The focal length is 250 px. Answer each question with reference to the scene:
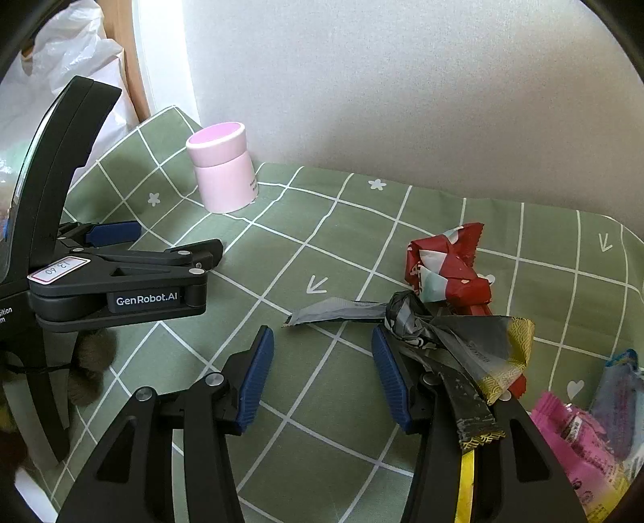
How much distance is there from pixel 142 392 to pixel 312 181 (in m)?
0.198

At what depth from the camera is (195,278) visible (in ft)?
0.323

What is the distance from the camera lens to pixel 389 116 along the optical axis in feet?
0.514

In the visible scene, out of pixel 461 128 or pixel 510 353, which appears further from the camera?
pixel 461 128

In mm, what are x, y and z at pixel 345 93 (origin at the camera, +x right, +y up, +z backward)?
(18, 135, -158)

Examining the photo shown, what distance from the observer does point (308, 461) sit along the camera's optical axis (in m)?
0.095

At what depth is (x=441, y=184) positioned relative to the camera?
17.5 cm

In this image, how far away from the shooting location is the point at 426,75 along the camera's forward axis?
120 millimetres

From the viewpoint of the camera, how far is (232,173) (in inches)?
6.83

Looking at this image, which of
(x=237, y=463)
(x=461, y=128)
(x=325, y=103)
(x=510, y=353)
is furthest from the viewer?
(x=325, y=103)

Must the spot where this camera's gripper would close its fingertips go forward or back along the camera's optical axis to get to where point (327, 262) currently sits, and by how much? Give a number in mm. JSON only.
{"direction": "forward", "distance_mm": 36}

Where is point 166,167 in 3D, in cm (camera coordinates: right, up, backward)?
(-15.3, 10.0, -19.7)

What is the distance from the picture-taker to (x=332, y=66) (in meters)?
0.144

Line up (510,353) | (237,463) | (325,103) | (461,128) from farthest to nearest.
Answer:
(325,103)
(461,128)
(237,463)
(510,353)

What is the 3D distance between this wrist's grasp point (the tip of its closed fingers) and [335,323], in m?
0.012

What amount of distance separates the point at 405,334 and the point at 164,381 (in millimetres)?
135

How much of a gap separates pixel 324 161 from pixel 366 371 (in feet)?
0.580

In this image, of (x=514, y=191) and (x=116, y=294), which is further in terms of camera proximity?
(x=514, y=191)

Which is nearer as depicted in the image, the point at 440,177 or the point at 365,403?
the point at 365,403

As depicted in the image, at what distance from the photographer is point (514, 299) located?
134 mm

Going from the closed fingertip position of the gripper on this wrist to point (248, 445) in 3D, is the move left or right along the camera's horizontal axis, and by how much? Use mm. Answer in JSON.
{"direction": "left", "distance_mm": 38}

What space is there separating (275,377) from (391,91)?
199mm

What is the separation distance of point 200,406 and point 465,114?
211mm

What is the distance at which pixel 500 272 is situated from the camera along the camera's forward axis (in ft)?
0.474

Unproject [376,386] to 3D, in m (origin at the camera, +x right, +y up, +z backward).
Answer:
(0.028, -0.060, -0.116)

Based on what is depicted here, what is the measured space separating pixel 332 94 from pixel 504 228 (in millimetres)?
167

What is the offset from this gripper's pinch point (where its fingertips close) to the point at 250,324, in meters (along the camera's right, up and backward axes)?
(-0.043, 0.005, -0.011)
